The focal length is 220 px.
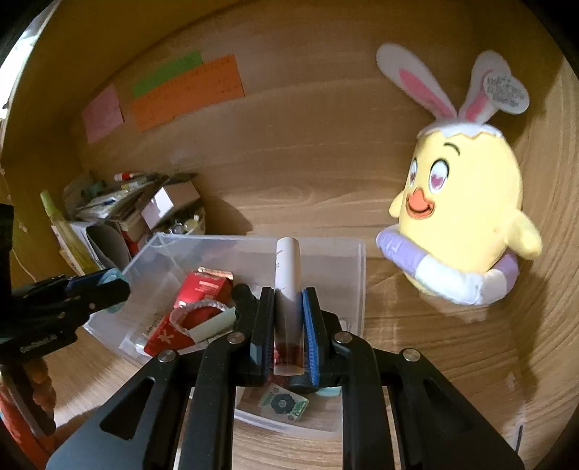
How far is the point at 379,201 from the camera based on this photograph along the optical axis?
0.971 feet

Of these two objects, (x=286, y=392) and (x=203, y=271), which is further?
(x=203, y=271)

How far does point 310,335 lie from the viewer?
0.084 m

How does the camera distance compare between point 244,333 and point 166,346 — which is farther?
point 166,346

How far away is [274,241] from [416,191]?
14.6cm

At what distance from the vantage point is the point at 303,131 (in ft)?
0.853

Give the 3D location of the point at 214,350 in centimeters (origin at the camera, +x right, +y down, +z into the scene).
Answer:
(-2.5, 4.0, 7.1)

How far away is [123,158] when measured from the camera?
33.2 centimetres

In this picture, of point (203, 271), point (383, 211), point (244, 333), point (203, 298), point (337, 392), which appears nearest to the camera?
point (244, 333)

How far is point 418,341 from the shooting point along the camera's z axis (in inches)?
6.76

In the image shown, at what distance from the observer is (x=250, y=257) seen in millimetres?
242

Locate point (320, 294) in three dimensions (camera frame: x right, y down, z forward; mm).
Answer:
(40, 61, 245)

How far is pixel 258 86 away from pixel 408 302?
31.1 cm

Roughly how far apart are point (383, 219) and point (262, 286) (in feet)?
0.651

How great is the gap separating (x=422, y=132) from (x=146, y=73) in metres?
0.391

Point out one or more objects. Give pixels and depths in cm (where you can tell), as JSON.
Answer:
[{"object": "thin white tube", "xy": [288, 286], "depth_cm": 12.0}, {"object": "white rope handle", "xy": [195, 318]}]

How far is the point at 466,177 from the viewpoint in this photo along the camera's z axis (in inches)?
4.94

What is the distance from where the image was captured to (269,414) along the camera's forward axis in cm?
14.5
